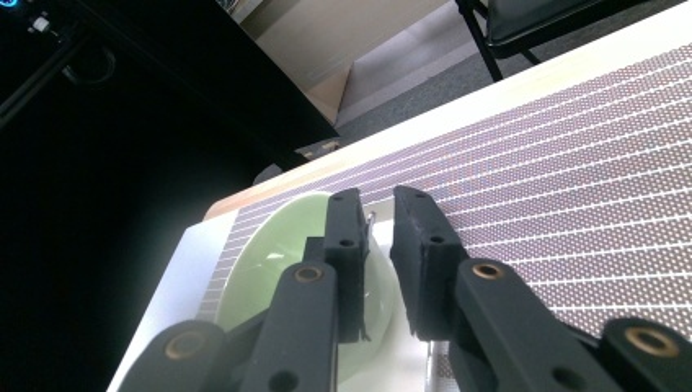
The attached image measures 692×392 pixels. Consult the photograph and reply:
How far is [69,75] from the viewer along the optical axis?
3.956 feet

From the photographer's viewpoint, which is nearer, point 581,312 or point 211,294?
point 581,312

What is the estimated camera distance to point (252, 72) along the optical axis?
1334 mm

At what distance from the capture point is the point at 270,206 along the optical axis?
41.9 cm

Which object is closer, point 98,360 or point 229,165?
point 98,360

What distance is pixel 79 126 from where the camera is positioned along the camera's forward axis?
1.193 m

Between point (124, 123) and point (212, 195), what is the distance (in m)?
0.427

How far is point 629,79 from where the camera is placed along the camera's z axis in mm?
200

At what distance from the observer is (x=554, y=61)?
266mm

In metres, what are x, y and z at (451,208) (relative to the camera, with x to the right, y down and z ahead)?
(0.071, 0.009, 0.236)

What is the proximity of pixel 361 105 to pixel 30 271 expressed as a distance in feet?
4.694

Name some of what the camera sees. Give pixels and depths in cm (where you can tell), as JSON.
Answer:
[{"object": "bowl", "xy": [278, 252], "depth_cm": 25.6}, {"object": "spoon handle", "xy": [371, 224]}]

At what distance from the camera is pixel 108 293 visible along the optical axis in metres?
1.143

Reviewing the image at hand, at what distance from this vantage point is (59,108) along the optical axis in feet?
3.810

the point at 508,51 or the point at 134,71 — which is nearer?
the point at 508,51

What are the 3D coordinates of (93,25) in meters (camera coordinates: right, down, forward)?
(-0.852, -0.573, 1.194)

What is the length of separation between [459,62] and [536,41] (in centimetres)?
78.6

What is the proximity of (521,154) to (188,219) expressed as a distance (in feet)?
4.658
